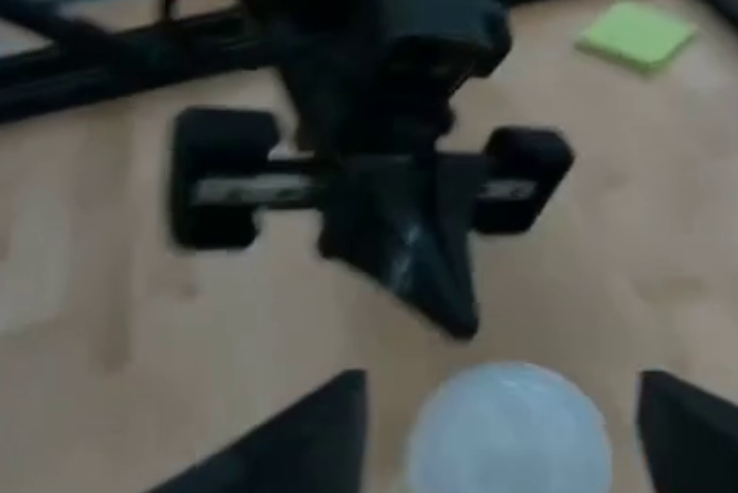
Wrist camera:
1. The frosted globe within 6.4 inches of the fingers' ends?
Yep
